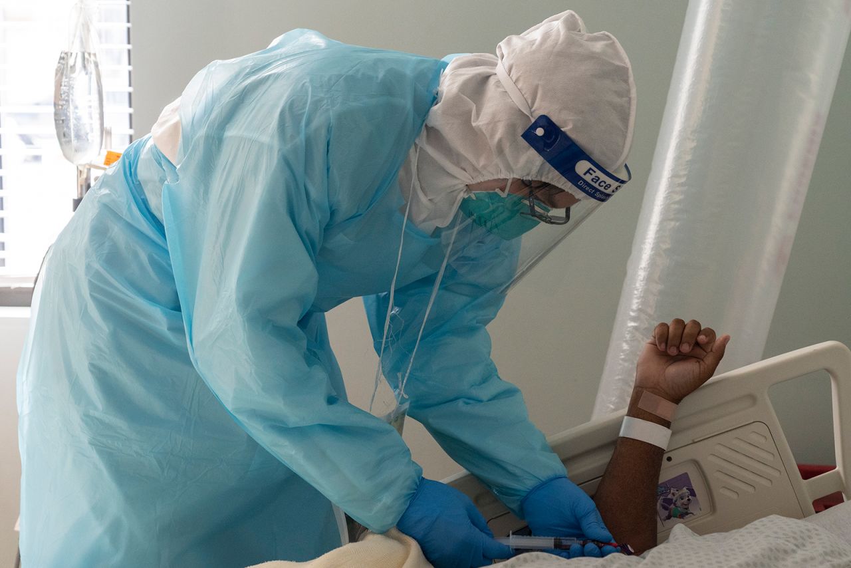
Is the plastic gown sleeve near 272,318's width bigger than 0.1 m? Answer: Yes.
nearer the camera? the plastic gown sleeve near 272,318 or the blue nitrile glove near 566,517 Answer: The plastic gown sleeve.
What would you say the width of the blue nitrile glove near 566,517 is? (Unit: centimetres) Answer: 10.2 cm.
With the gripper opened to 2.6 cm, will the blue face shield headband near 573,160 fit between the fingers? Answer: No.
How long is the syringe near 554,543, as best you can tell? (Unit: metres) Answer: 0.194 m.
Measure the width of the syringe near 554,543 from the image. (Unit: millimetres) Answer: 17 mm.
